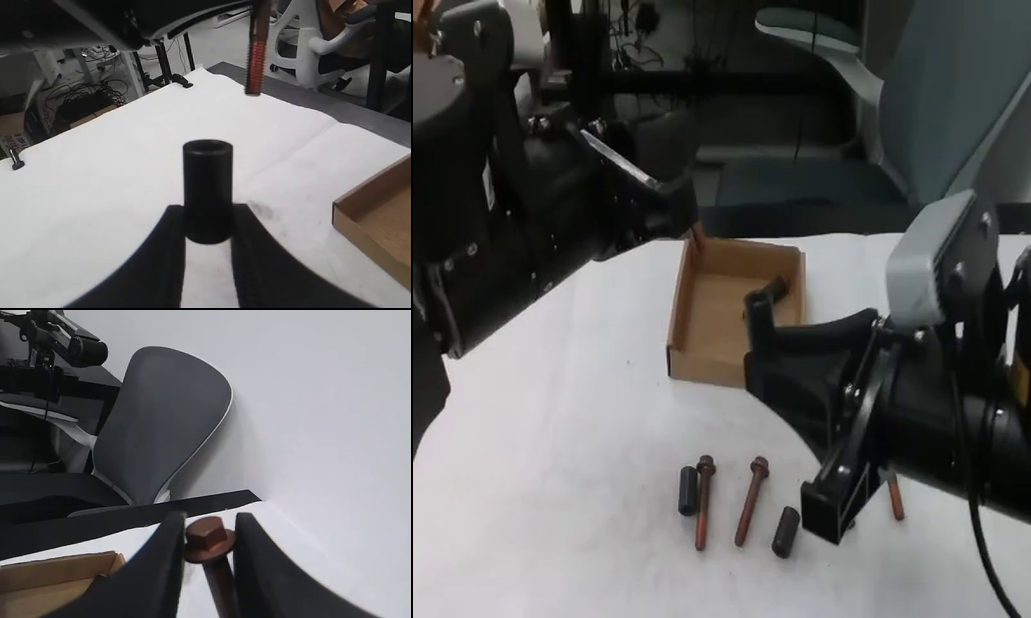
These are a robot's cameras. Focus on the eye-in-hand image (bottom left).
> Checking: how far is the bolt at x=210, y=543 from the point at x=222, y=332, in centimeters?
They're about 94.2cm apart.
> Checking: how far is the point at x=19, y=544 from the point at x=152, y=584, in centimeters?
They're about 47.6cm apart.
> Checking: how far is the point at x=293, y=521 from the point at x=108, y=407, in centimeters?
They're about 90.3cm apart.
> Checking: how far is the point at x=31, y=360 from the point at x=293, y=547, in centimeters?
They're about 103.0cm apart.
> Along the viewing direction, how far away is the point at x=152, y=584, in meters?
0.070m or so.
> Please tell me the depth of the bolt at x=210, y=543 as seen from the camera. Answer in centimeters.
Roughly 10.4cm from the viewpoint.
